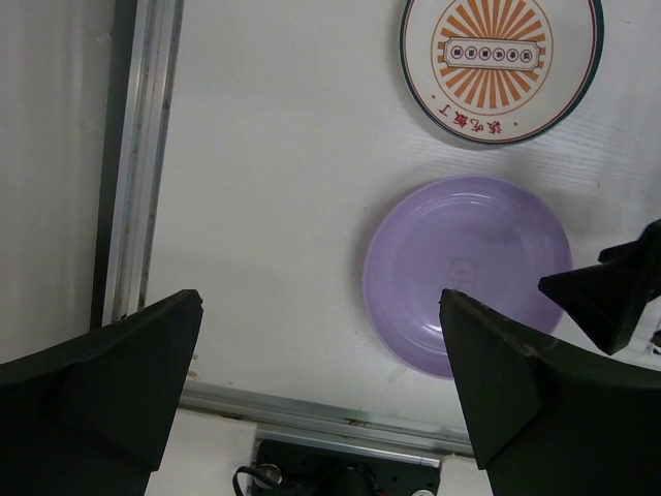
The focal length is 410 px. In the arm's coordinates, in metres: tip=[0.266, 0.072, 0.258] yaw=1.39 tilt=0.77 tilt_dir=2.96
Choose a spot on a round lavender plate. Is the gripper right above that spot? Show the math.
Round lavender plate: at (473, 235)
Where the gripper would land: (327, 239)
Error right in the image ~ 0.141 m
Error up in the image ~ 0.003 m
Image right, in the arm's axes = (cos(yaw), sin(yaw)) = (cos(1.39), sin(1.39)) = (0.180, 0.984)
Image up, in the arm's axes = (-sin(yaw), cos(yaw)) = (-0.984, 0.180)
Move = error right * image right + error up * image up = 0.141 * (0.180, 0.984) + 0.003 * (-0.984, 0.180) = (0.022, 0.139) m
New position = tip + move = (0.266, 0.072) + (0.022, 0.139) = (0.288, 0.211) m
Distance to move = sqrt(0.022**2 + 0.139**2) = 0.141 m
Lined up (within 0.02 m)? 0.141 >= 0.02, so no
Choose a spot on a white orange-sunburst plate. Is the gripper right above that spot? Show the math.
White orange-sunburst plate: at (499, 69)
Where the gripper would land: (327, 239)
Error right in the image ~ 0.158 m
Error up in the image ~ 0.155 m
Image right, in the arm's axes = (cos(yaw), sin(yaw)) = (cos(1.39), sin(1.39)) = (0.180, 0.984)
Image up, in the arm's axes = (-sin(yaw), cos(yaw)) = (-0.984, 0.180)
Move = error right * image right + error up * image up = 0.158 * (0.180, 0.984) + 0.155 * (-0.984, 0.180) = (-0.124, 0.183) m
New position = tip + move = (0.266, 0.072) + (-0.124, 0.183) = (0.142, 0.255) m
Distance to move = sqrt((-0.124)**2 + 0.183**2) = 0.221 m
Lined up (within 0.02 m)? 0.221 >= 0.02, so no
